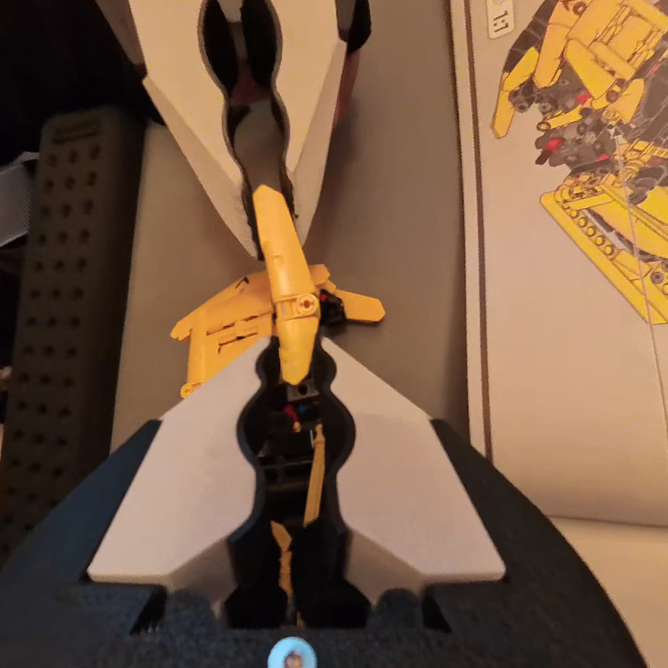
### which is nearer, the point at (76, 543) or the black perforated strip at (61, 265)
point at (76, 543)

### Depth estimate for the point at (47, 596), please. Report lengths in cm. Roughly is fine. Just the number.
5

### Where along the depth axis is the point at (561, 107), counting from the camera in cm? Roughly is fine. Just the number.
18

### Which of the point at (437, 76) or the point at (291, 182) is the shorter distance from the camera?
point at (291, 182)

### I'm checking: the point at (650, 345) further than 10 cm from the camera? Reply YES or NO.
YES

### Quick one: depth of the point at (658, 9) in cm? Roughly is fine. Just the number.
18

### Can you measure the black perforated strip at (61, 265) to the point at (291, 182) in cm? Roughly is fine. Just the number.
24

